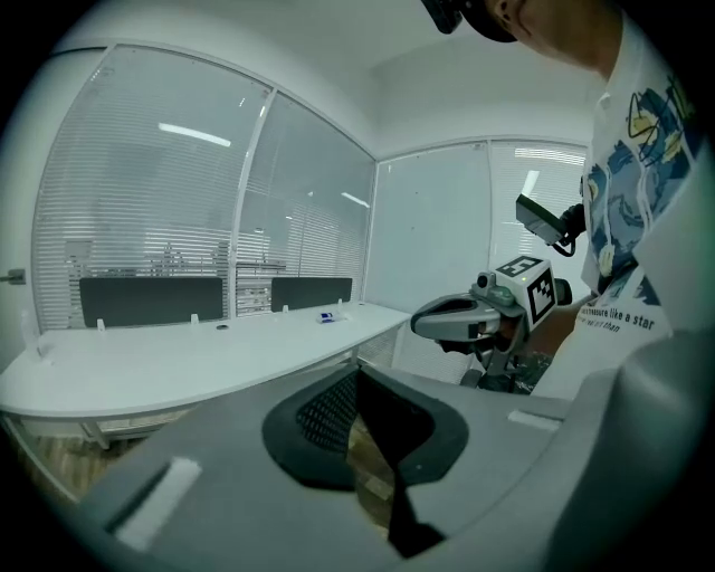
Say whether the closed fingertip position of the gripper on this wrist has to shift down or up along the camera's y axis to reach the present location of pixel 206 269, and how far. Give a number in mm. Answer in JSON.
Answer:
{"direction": "up", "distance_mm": 125}

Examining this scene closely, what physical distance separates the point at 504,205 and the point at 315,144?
1536 millimetres

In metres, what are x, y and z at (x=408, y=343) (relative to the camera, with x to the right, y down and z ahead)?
(0.475, 0.562, 1.487)

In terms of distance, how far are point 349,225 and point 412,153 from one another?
3.257 ft

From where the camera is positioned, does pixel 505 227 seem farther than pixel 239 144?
Yes

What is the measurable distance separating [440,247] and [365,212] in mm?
831

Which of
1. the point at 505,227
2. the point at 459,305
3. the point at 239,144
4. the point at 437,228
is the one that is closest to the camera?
the point at 459,305

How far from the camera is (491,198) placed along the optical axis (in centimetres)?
103.6

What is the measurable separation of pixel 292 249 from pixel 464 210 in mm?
1371

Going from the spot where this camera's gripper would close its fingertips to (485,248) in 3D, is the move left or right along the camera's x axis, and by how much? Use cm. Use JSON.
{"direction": "right", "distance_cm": 96.9}

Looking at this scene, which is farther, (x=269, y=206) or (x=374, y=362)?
(x=374, y=362)

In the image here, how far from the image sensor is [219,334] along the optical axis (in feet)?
2.159

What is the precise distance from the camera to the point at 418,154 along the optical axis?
1374mm

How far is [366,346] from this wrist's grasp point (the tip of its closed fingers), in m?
1.736

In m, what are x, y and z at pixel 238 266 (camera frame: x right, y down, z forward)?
(-0.691, -0.098, 0.866)

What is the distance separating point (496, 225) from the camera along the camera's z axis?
1.031 meters

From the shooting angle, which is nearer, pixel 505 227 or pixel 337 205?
pixel 505 227

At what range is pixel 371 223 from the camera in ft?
5.679

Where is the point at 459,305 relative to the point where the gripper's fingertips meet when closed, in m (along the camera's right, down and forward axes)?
(0.135, -0.022, 0.104)

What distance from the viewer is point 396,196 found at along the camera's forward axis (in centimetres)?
154.8

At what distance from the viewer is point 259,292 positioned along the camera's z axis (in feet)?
3.227

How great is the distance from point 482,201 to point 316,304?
1564 mm

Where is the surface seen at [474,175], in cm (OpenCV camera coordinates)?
(96.9, -89.1, 109.6)

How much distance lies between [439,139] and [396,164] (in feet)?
1.662

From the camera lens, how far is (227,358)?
0.517 metres

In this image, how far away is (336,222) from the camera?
1407 millimetres

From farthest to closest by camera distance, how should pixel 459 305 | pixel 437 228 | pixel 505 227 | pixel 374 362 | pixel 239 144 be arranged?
pixel 374 362
pixel 437 228
pixel 505 227
pixel 239 144
pixel 459 305
